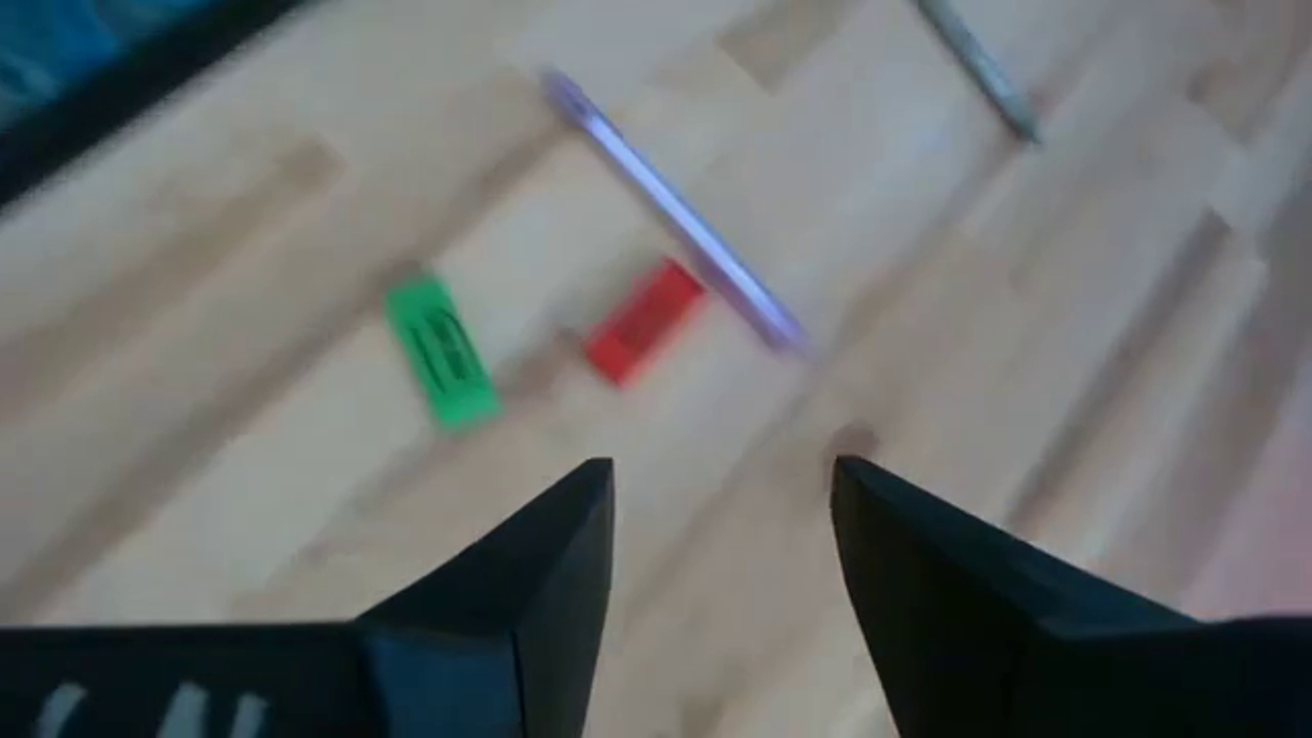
[INFO] approx. length of the eraser at pixel (644, 322): 5 cm.
[INFO] the eraser at pixel (644, 322) width (real): 2 cm.
